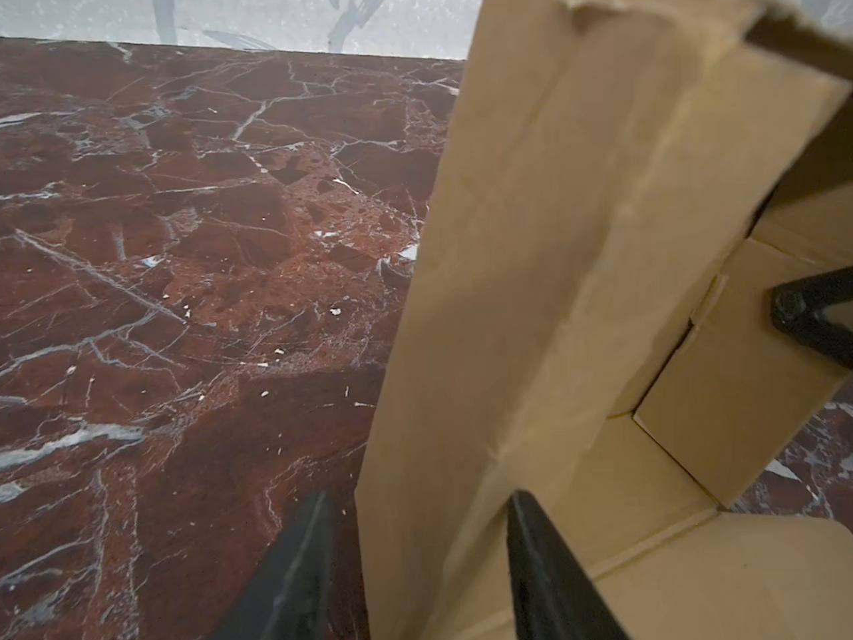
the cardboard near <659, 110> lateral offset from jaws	right by 3.2 cm
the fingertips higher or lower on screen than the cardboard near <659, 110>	lower
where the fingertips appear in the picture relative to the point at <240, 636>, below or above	above
